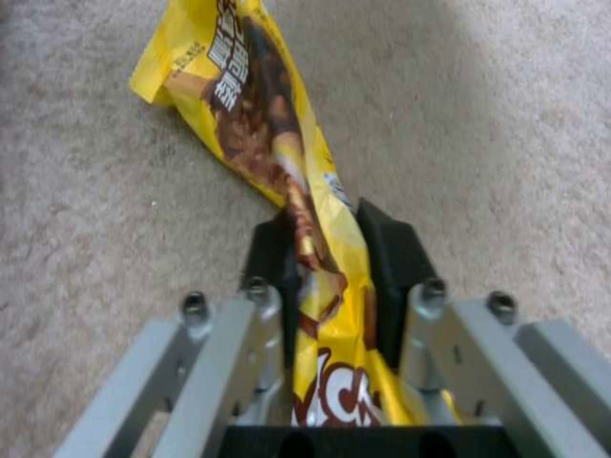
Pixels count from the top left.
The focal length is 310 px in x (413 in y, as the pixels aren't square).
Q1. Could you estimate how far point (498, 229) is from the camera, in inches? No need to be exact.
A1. about 6in

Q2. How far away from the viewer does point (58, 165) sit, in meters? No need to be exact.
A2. about 0.13m

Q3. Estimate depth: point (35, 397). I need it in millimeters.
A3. about 99mm

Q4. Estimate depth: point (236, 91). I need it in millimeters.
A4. about 124mm

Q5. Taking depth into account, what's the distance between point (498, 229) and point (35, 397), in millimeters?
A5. about 190mm

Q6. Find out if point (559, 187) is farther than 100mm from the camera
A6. yes

